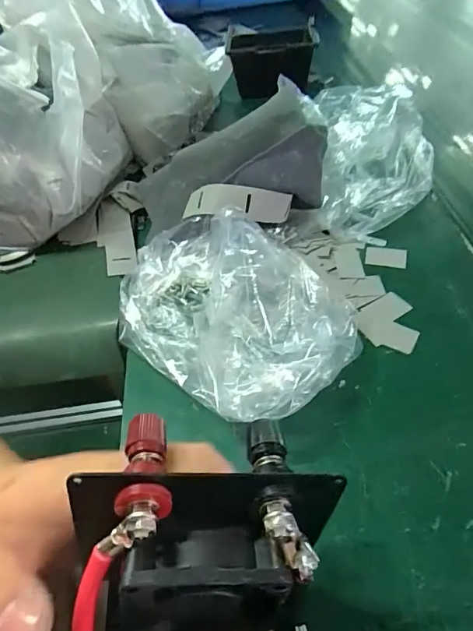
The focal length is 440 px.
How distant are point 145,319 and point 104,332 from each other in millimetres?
33

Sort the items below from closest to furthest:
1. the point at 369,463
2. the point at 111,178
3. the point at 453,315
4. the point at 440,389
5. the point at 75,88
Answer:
the point at 369,463
the point at 440,389
the point at 453,315
the point at 75,88
the point at 111,178

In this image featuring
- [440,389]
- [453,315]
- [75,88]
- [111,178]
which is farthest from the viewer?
[111,178]

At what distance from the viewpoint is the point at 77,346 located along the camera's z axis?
34.2 cm

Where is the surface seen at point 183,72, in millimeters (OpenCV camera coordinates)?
(-58, -270, 495)

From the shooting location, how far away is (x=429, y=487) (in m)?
0.247

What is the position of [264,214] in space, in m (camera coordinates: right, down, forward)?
(0.023, -0.082, 0.363)

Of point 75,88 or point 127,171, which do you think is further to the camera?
point 127,171

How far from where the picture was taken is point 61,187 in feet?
1.286

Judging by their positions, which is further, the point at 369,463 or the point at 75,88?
the point at 75,88

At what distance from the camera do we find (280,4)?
934mm

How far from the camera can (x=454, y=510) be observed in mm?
238

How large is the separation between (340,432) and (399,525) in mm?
58

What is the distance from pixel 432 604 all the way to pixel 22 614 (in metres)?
0.182

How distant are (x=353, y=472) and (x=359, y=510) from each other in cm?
2.1

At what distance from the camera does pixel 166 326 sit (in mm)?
334

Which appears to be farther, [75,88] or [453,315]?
[75,88]

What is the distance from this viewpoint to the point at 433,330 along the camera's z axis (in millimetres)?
320

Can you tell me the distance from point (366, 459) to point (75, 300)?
25.4 centimetres

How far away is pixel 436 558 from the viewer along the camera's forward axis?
0.734ft

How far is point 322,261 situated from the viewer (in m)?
0.367

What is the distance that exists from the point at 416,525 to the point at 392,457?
3.8 centimetres

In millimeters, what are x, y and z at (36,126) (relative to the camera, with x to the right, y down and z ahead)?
(-158, -150, 353)
